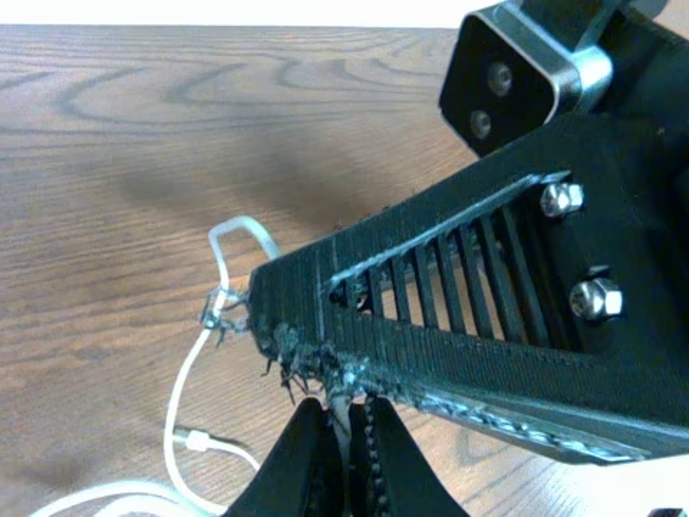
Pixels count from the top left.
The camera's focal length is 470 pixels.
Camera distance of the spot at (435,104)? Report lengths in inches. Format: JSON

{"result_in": 26.9}

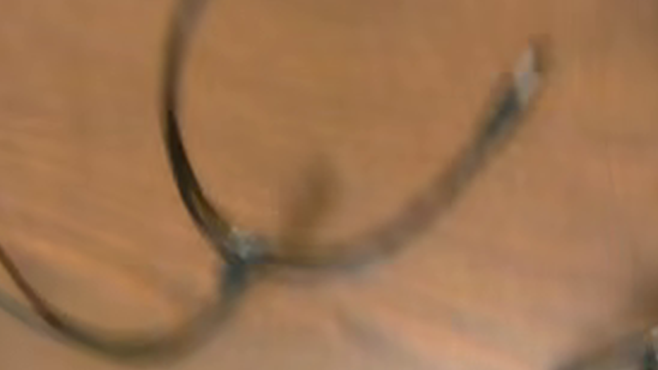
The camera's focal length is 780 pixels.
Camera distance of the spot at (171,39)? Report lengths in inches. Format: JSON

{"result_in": 14.4}

